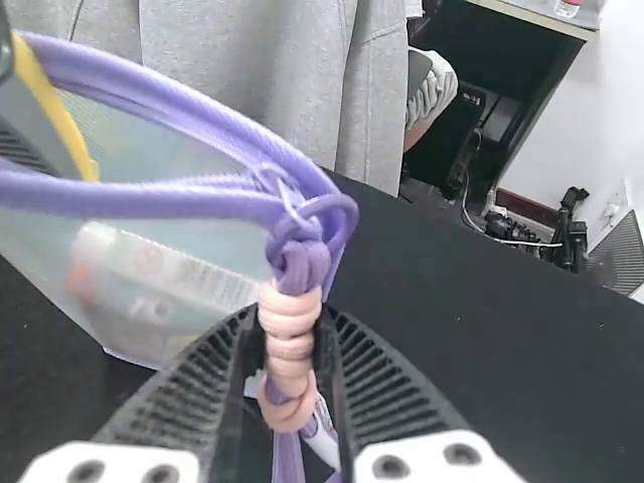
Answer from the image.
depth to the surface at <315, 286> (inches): 4.7
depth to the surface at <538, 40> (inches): 49.5
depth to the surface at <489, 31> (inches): 49.8
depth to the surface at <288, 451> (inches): 5.3
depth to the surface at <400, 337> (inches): 12.5
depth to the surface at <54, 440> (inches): 9.4
